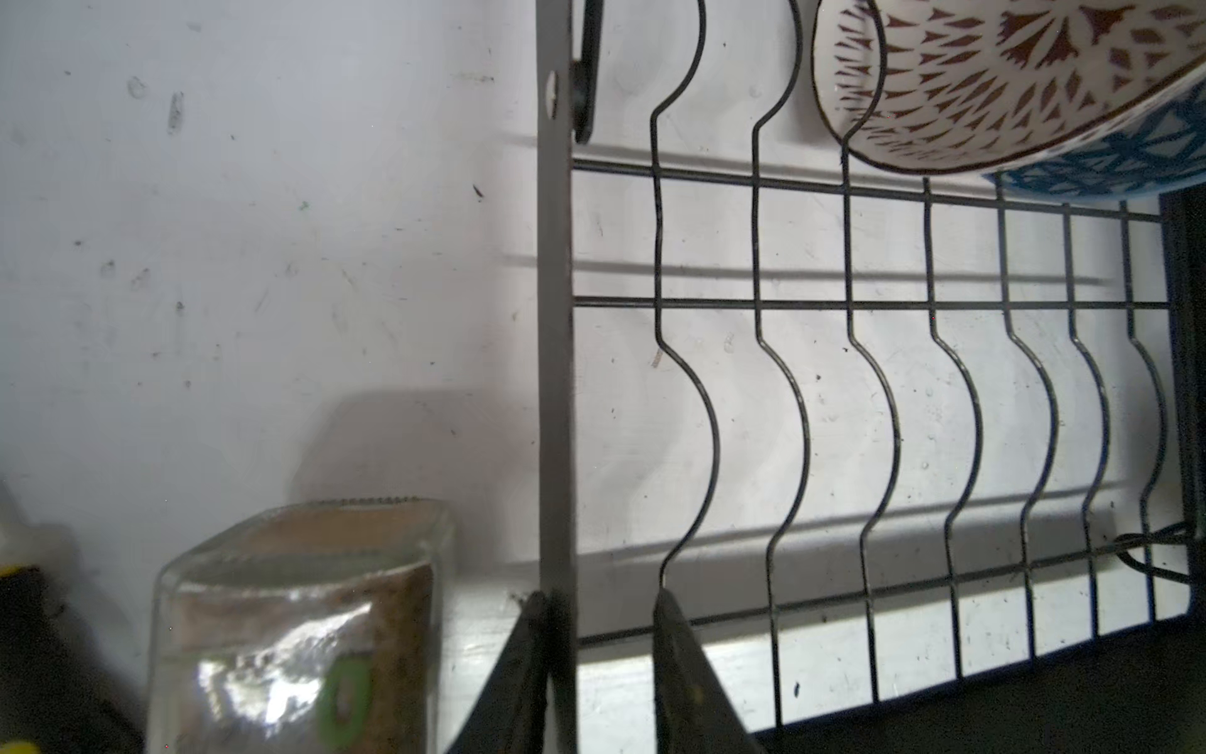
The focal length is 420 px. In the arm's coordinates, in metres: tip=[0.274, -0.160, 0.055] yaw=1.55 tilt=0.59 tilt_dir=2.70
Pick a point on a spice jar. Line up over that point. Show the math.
Spice jar: at (294, 621)
Where the gripper would land: (560, 544)
Gap right in the image ≈ -0.059 m
Gap up in the image ≈ 0.006 m (as if seen from straight overhead; perspective puts the point's pixel below the landing spot)
Image right, in the arm's axes = (cos(yaw), sin(yaw)) = (cos(1.55), sin(1.55)) = (0.021, 1.000)
Image up, in the arm's axes = (-sin(yaw), cos(yaw)) = (-1.000, 0.021)
Move = gap right × image right + gap up × image up = -0.059 × (0.021, 1.000) + 0.006 × (-1.000, 0.021) = (-0.007, -0.059) m
Goal = tip + move = (0.274, -0.160) + (-0.007, -0.059) = (0.267, -0.219) m
Length of the move = √((-0.007)² + (-0.059)²) = 0.059 m
Already lined up (within 0.02 m)? 0.059 ≥ 0.02, so no
